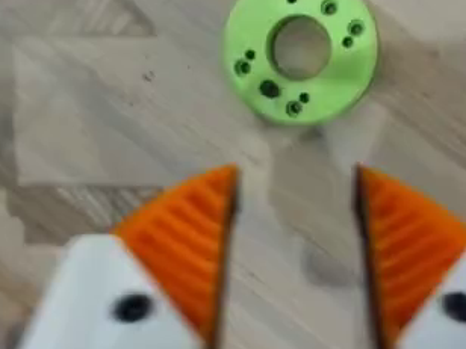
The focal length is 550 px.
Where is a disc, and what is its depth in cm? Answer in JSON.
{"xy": [301, 44], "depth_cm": 33.2}
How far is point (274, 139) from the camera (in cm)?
34.5
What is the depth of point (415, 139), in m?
0.333
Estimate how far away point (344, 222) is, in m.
0.348
